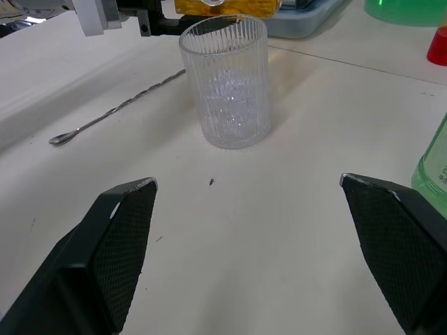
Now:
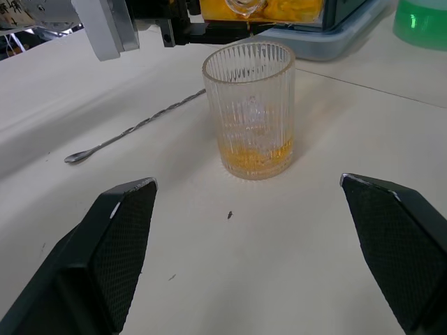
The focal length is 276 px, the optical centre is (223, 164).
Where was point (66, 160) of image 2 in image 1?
[50, 142]
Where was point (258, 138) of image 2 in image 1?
[235, 108]
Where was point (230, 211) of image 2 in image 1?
[212, 179]
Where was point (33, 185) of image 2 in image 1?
[18, 167]
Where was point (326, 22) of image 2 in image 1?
[300, 0]
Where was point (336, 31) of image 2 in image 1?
[309, 9]
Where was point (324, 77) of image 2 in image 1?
[299, 54]
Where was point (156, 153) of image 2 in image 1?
[139, 130]
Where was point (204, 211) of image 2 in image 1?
[187, 180]
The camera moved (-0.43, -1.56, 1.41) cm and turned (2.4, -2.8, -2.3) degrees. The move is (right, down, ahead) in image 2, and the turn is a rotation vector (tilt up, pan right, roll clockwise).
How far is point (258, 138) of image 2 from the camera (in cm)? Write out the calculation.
In image 1: (235, 108)
Lens distortion: small
Corrected for the turn = (235, 108) rotated by (-2.4, 2.8, 2.3) degrees = (250, 121)
Shift in y = 121 - 138 = -17 px
Pixels from centre = 121 - 164 = -43 px
Depth = (focal length × move down - pixels from centre × move ahead) / shift = (276 × (-1.56) - (-43) × 1.41) / (-17) = (-430.56 - (-60.63)) / (-17) = -369.93 / (-17) = 21.8 cm
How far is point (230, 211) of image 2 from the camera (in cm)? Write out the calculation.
In image 1: (212, 179)
Lens distortion: small
Corrected for the turn = (212, 179) rotated by (-2.4, 2.8, 2.3) degrees = (225, 190)
Shift in y = 190 - 211 = -21 px
Pixels from centre = 190 - 164 = 26 px
Depth = (focal length × move down - pixels from centre × move ahead) / shift = (276 × (-1.56) - 26 × 1.41) / (-21) = (-430.56 - 36.66) / (-21) = -467.22 / (-21) = 22.2 cm
